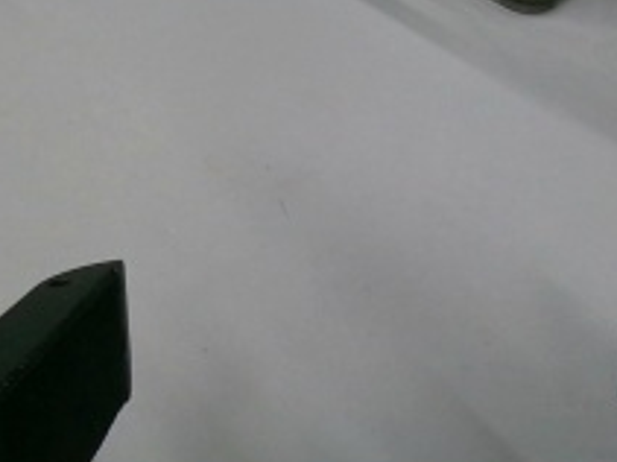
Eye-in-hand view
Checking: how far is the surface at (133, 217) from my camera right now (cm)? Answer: 16.2 cm, roughly.
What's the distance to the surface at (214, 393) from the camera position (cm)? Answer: That's 13.1 cm.
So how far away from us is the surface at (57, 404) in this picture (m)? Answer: Maybe 0.070 m.
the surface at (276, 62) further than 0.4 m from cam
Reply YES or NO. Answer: NO
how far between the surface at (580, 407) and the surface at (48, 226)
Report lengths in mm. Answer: Around 131 mm.
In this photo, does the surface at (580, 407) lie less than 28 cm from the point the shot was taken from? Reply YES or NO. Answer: YES
